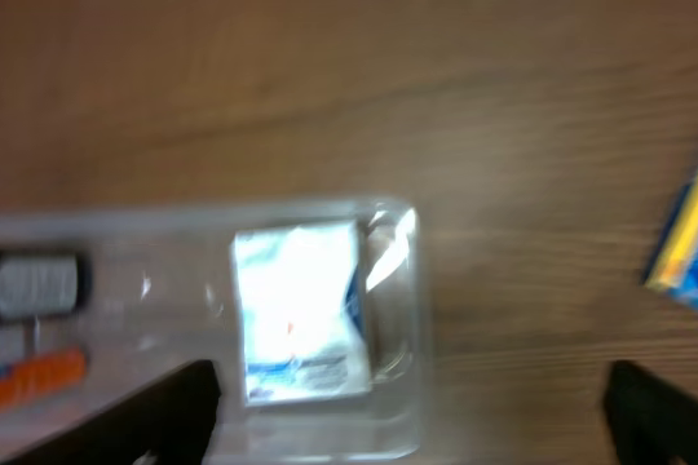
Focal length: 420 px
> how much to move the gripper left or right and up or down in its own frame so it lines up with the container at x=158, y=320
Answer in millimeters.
187 to the left / 120 down
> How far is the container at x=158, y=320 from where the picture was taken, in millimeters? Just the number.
312
